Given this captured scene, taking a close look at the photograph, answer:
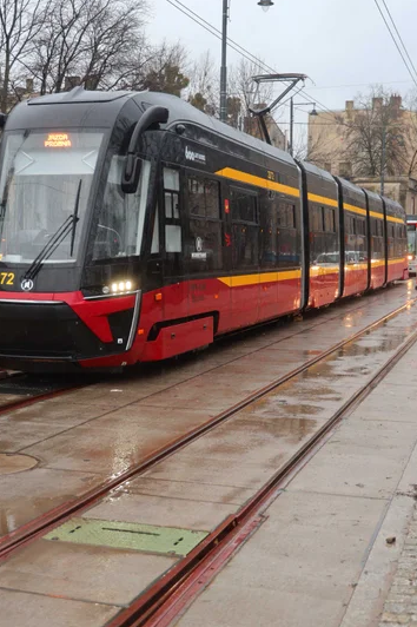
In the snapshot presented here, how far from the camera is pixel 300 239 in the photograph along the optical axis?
19.0 metres

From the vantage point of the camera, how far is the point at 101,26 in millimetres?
34293

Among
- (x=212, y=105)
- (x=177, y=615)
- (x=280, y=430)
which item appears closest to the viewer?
(x=177, y=615)

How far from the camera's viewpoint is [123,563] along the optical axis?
16.3 ft

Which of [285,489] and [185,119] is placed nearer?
[285,489]

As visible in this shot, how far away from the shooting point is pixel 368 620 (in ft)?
13.7

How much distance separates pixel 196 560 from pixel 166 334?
6.27 metres

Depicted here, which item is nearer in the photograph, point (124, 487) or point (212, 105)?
point (124, 487)

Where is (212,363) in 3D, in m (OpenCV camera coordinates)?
(0.06, 0.73, 13.10)

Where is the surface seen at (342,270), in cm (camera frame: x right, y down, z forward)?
(364, -117, 2444)

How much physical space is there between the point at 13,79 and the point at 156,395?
26.1 meters

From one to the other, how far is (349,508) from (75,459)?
236 cm

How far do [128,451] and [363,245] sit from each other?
21354mm

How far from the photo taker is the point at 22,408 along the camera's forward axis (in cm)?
949

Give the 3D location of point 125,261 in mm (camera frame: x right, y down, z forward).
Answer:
(-952, -601, 10289)

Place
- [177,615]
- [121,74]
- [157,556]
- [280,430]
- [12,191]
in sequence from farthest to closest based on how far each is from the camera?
1. [121,74]
2. [12,191]
3. [280,430]
4. [157,556]
5. [177,615]

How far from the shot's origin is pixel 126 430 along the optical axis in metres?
8.39

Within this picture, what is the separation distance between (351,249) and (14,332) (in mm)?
16947

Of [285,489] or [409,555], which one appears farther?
[285,489]

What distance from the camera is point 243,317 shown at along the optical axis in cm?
1454

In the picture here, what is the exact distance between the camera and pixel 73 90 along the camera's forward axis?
11287 millimetres

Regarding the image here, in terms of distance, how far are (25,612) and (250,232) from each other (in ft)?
36.4

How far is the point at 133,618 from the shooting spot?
4.25 metres
